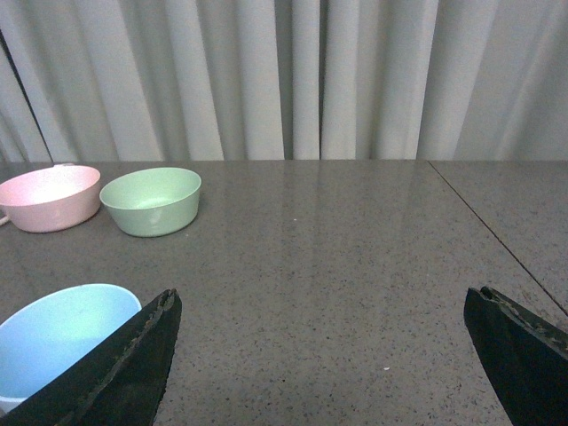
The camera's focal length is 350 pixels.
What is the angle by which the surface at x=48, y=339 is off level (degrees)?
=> 79
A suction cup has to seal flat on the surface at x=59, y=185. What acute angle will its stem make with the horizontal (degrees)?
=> 30
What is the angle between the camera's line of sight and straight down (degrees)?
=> 61
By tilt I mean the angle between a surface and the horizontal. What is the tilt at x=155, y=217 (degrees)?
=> 75
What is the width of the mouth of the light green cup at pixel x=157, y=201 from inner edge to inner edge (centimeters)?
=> 11.5
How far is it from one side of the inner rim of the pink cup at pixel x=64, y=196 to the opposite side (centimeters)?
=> 10.7
